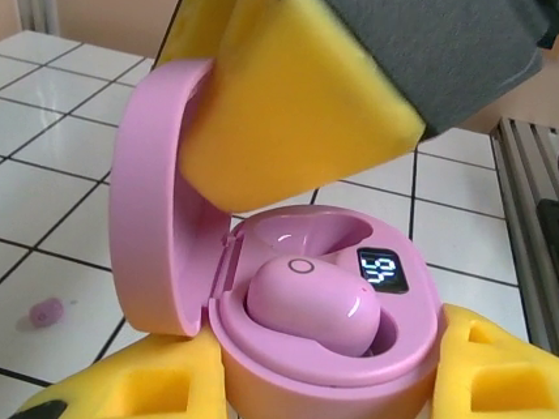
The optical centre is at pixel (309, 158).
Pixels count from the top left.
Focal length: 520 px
> From the gripper camera's point of view, where exactly is the earbud? Please answer with x, y, z in cm using the axes x forward, y right, z down.
[7.6, -0.1, 2.1]
